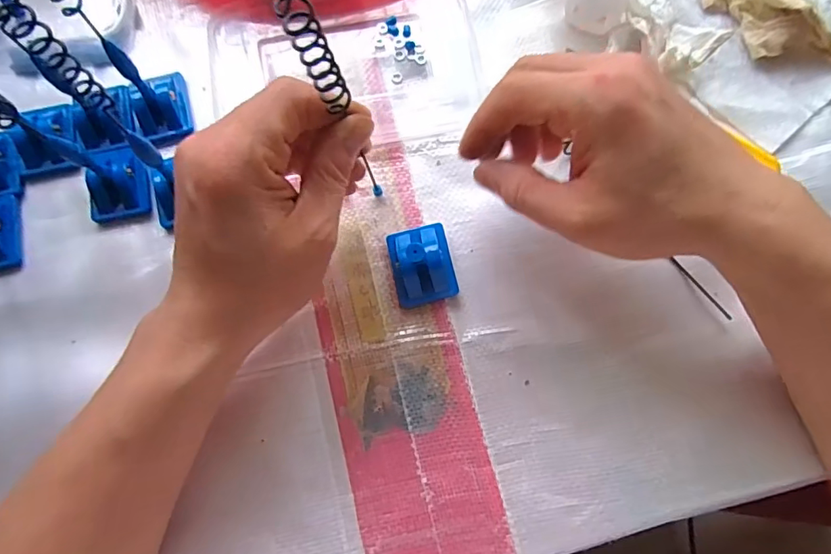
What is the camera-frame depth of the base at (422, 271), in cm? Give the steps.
Edges: (412, 228), (431, 303)
Physical span across the line of sight ≈ 4.4 cm
Span in the image = √((431 - 412)² + (303 - 228)²) = 77 px
Focal length ≈ 500 px
Distance from the camera = focal length · physical span / span in the image = 500 · 4.4 / 77 = 28.6 cm
